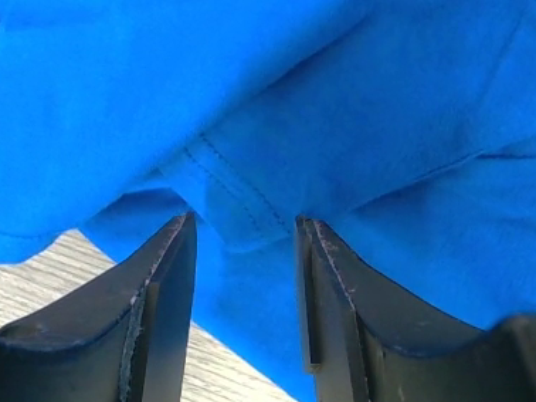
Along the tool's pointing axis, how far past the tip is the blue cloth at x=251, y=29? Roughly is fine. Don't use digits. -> twenty-seven millimetres
